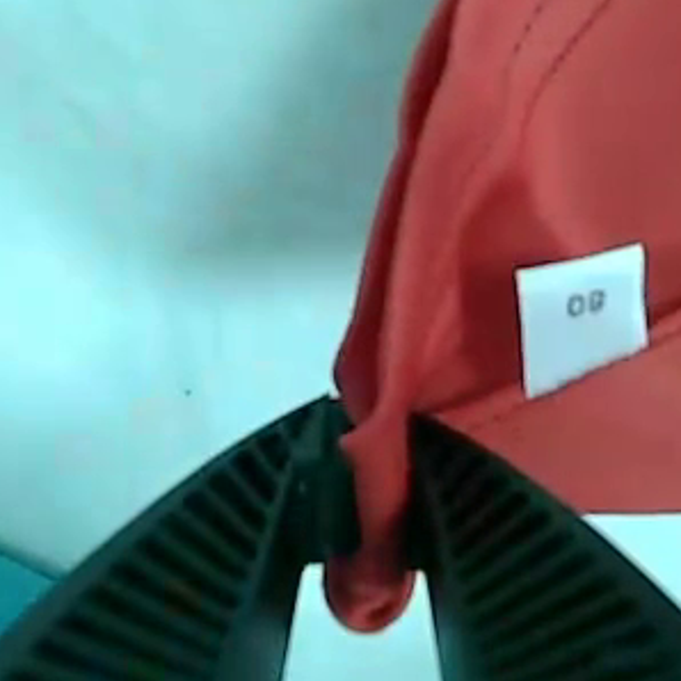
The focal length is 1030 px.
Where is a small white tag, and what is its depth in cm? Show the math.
Location: (579, 316)
Endpoints: (522, 325), (645, 316)
Size in pixels = sqrt((645 - 522)^2 + (325 - 316)^2) = 123 px
Actual size ≈ 2.0 cm
Depth = focal length * actual size / size in pixels = 1030 * 2.0 / 123 = 16.7 cm
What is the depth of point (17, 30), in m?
0.15
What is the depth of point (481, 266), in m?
0.15
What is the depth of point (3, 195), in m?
0.16
